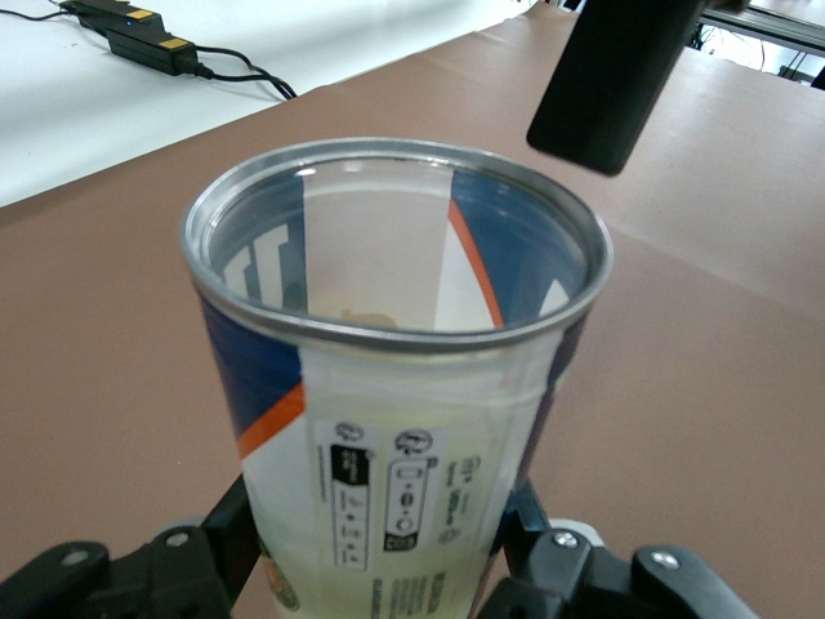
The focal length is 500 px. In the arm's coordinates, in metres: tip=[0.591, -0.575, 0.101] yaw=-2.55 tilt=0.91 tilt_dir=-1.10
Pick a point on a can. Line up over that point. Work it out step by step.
Can: at (387, 387)
Going straight down, the gripper lands at: (367, 603)
Offset right in the image ≈ -0.007 m, ignoring height (the point only appears right of the landing spot because of the viewpoint)
Offset up in the image ≈ -0.025 m, ignoring height (the point only appears above the landing spot because of the viewpoint)
Image right, in the arm's axes = (cos(yaw), sin(yaw)) = (cos(-2.55), sin(-2.55)) = (-0.830, -0.558)
Image up, in the arm's axes = (-sin(yaw), cos(yaw)) = (0.558, -0.830)
Move = offset right * image right + offset up * image up = -0.007 * (-0.830, -0.558) + (-0.025) * (0.558, -0.830) = (-0.008, 0.025) m
Goal = tip + move = (0.591, -0.575) + (-0.008, 0.025) = (0.583, -0.550) m
Length of the move = sqrt((-0.008)^2 + 0.025^2) = 0.026 m
Lined up to begin with (within 0.02 m)? 0.026 >= 0.02, so no
